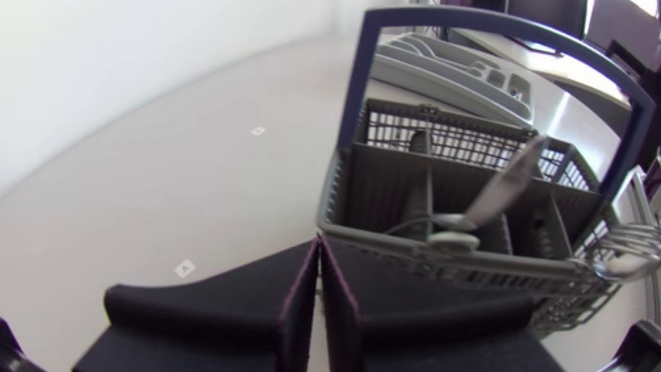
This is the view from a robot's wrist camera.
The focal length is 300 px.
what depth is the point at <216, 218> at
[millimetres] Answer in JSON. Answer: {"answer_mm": 294}
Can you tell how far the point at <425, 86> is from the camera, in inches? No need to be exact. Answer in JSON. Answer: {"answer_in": 20}
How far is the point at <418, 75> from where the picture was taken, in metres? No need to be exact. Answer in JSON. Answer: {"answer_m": 0.50}
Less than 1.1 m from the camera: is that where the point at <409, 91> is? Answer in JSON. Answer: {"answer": true}
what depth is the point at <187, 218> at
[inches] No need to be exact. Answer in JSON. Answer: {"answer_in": 11}
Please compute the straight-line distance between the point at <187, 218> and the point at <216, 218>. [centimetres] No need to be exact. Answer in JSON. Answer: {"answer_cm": 3}
